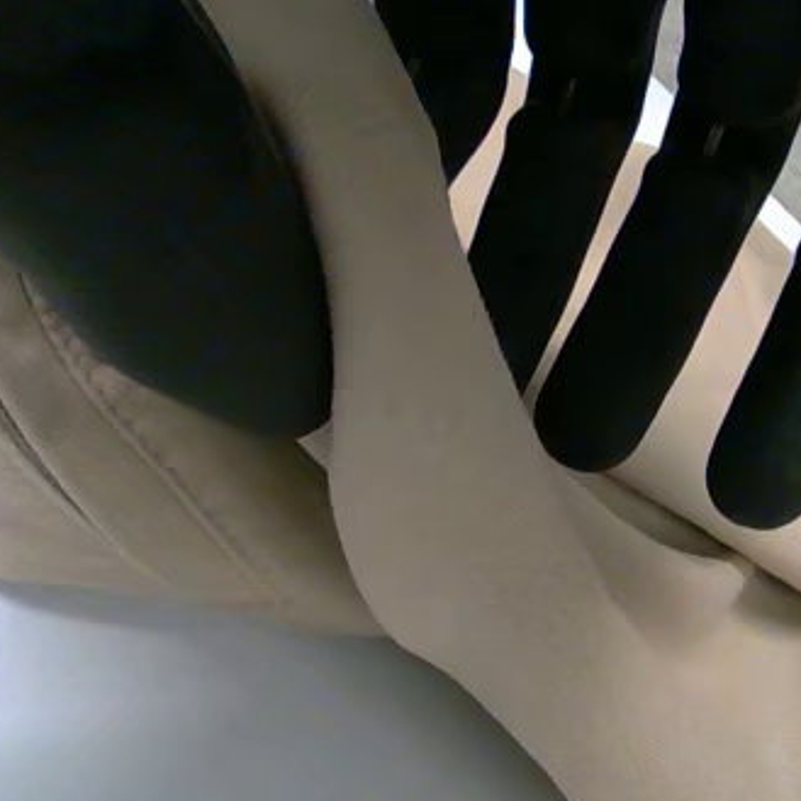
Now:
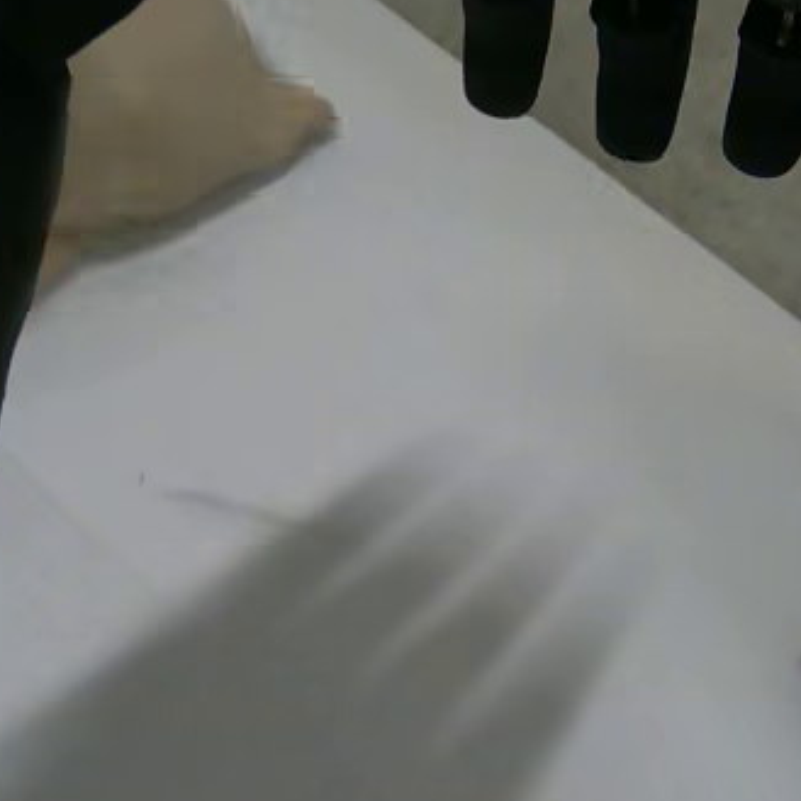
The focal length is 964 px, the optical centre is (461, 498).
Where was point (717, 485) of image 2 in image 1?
out of view
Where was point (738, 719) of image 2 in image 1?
out of view
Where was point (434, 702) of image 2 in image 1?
out of view
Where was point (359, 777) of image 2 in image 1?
out of view
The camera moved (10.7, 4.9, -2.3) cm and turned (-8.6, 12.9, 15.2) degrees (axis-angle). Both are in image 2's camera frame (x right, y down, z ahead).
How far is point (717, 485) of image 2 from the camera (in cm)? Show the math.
Match in image 1: out of view, so can't triangulate
Depth ≈ 40.2 cm
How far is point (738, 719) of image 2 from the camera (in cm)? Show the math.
Match in image 1: out of view, so can't triangulate
Depth ≈ 29.7 cm
